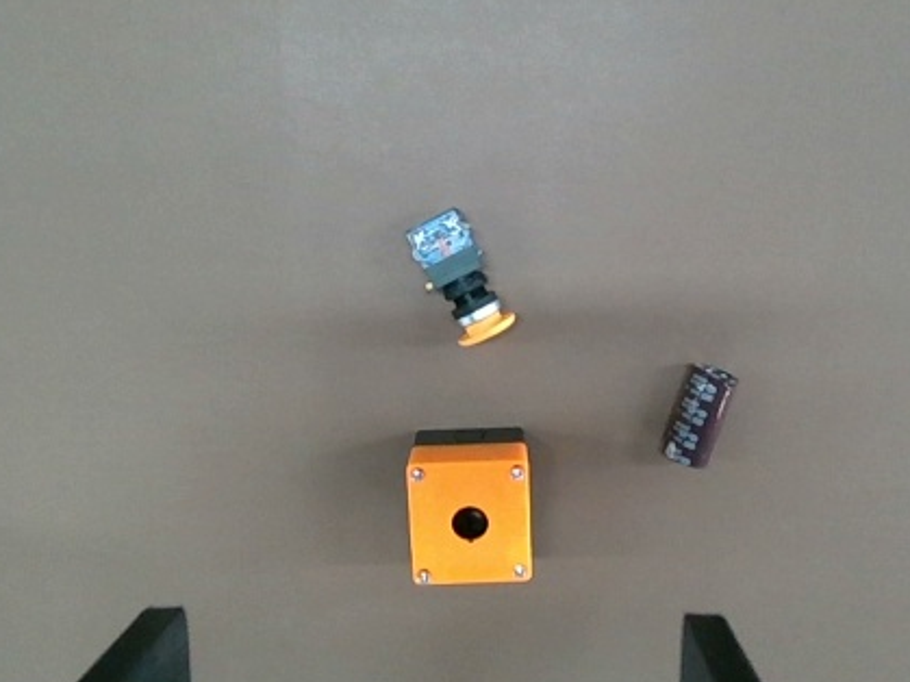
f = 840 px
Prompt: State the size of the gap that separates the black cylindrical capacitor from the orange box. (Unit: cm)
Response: ~9.0 cm

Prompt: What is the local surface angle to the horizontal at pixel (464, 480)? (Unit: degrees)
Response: ~7 deg

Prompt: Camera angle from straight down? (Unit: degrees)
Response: ~13 deg

